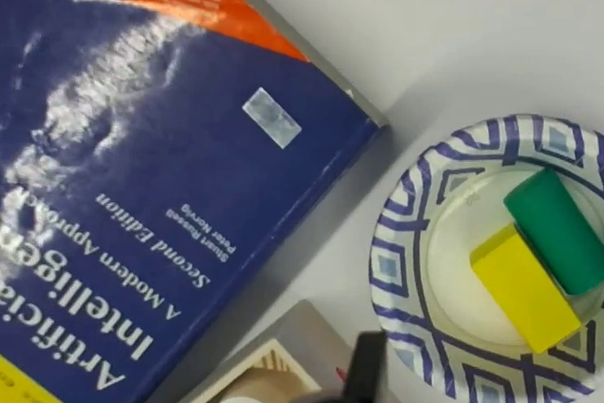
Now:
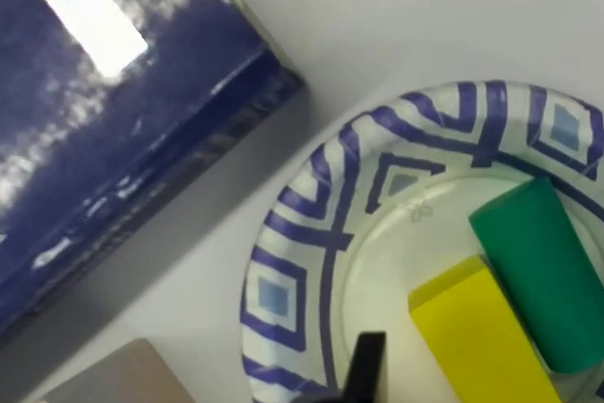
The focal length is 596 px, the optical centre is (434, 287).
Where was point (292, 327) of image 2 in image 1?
[400, 283]
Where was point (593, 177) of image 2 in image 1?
[581, 166]
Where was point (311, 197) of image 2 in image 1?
[404, 203]
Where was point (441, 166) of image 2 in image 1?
[482, 168]
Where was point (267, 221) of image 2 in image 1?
[379, 221]
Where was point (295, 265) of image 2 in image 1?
[398, 245]
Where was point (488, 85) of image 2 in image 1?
[506, 120]
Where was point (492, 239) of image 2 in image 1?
[519, 212]
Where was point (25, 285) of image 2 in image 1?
[247, 274]
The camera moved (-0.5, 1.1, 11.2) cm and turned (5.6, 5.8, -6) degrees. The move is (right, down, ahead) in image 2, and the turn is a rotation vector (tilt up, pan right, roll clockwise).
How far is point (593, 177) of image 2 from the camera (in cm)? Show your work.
Match in image 1: (581, 166)
Lens distortion: small
With the camera's turn undone = (581, 166) rotated by (-5.6, -5.8, 6) degrees = (525, 240)
Disparity in x = 525 - 593 = -68 px
Pixels from centre = 525 - 434 = 91 px
Depth = (focal length × move right - pixels from centre × move ahead) / disparity = (596 × (-0.5) - 91 × 11.2) / (-68) = (-298 - 1019.2) / (-68) = -1317.2 / (-68) = 19.4 cm
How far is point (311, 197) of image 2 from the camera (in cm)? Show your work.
Match in image 1: (404, 203)
Lens distortion: small
With the camera's turn undone = (404, 203) rotated by (-5.6, -5.8, 6) degrees = (350, 255)
Disparity in y = 255 - 197 = 58 px
Pixels from centre = 255 - 287 = -32 px
Depth = (focal length × move down - pixels from centre × move ahead) / disparity = (596 × 1.1 - (-32) × 11.2) / 58 = (655.6 - (-358.4)) / 58 = 1014 / 58 = 17.5 cm
